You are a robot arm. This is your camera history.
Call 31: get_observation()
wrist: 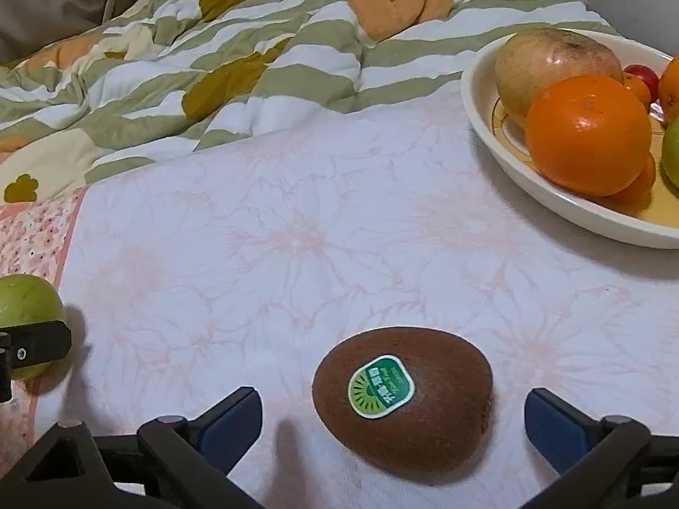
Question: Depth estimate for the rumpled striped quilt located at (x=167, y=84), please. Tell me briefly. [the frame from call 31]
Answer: It's about 0.648 m away.

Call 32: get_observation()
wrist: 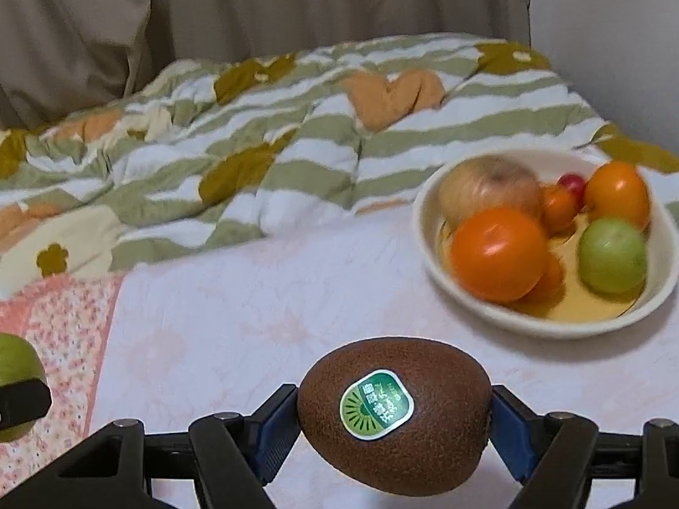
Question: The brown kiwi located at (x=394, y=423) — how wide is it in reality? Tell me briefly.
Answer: It measures about 0.054 m.

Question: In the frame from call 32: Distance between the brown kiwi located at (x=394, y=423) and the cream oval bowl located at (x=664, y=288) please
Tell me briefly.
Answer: It's about 0.233 m.

